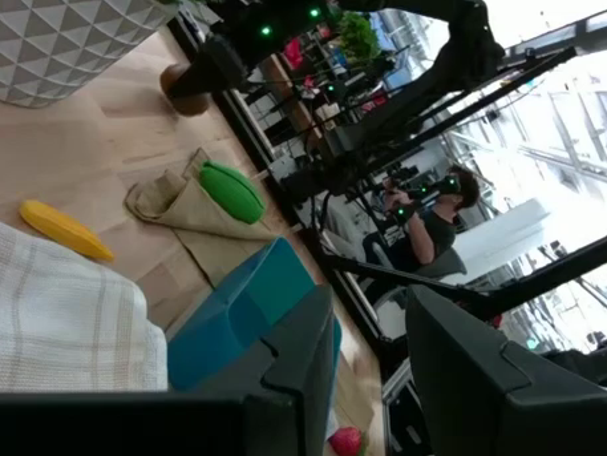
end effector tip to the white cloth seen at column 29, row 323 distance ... 0.180 metres.
